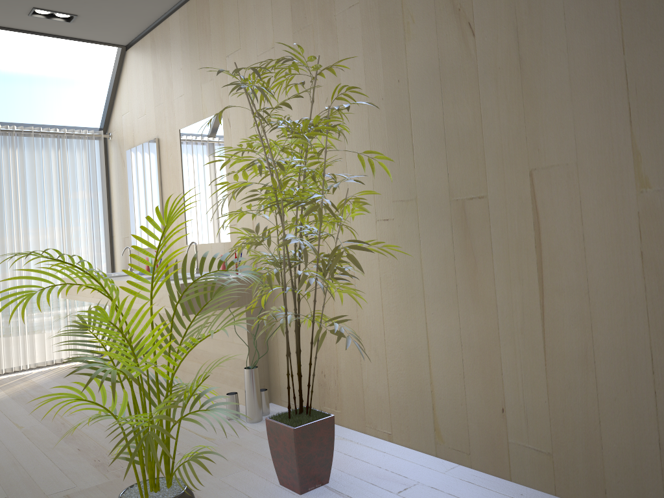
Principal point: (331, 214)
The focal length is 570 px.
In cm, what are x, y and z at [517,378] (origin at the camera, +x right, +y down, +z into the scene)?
(69, 61, 215)

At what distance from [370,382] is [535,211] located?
1.21 m

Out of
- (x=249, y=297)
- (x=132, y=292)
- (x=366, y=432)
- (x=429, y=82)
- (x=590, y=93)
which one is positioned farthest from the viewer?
(x=249, y=297)

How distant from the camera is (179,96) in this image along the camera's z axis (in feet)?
14.0

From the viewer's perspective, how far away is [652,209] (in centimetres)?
177

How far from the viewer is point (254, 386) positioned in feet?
10.2

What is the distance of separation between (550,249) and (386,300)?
868mm

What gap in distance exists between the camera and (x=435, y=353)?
8.05ft

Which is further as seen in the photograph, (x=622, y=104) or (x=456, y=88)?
(x=456, y=88)

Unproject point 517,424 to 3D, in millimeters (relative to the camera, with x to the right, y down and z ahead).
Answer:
(696, 789, 2157)

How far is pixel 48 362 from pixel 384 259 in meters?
3.71

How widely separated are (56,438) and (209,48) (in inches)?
100

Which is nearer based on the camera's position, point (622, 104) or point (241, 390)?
point (622, 104)

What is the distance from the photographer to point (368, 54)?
271 cm

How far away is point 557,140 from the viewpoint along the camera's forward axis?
1.99m

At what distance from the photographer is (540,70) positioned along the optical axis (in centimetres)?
204

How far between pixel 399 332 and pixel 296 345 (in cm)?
52

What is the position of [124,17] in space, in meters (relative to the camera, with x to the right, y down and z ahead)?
(-1.59, -1.51, 4.41)

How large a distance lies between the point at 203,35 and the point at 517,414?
311cm

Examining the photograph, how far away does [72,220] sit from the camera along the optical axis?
5.19 meters

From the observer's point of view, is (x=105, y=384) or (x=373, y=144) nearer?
(x=373, y=144)

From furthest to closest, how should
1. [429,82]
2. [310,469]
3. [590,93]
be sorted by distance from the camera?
[429,82]
[310,469]
[590,93]

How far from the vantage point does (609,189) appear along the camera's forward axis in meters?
1.86
